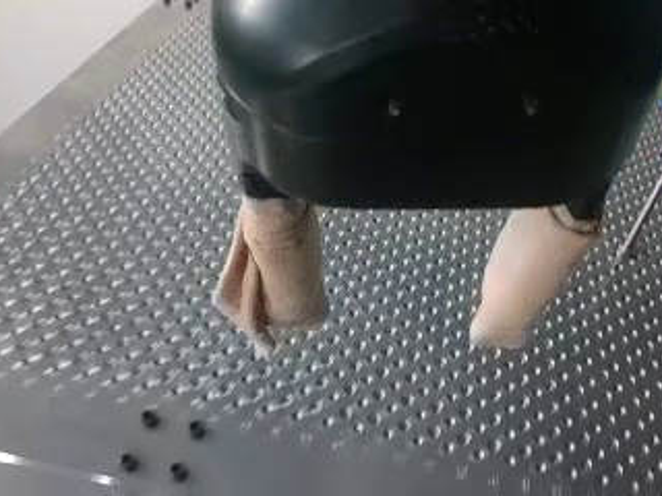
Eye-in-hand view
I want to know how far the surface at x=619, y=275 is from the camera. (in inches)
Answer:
21.1
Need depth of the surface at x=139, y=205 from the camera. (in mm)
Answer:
555
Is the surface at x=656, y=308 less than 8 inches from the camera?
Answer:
No
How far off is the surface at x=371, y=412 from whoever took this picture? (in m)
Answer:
0.413
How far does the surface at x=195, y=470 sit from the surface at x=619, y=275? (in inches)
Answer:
15.2
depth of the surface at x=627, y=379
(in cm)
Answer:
45.0
